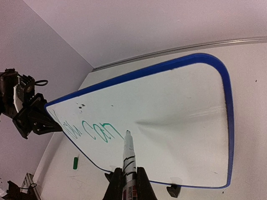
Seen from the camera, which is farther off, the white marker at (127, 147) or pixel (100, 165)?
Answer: Pixel (100, 165).
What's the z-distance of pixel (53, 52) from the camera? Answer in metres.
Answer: 0.687 m.
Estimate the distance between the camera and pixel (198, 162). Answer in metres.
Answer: 0.149 m.
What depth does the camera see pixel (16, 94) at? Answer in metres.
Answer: 0.226 m.
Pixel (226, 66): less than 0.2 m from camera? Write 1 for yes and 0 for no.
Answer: 0
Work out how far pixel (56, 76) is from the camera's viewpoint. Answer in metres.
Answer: 0.710 m.
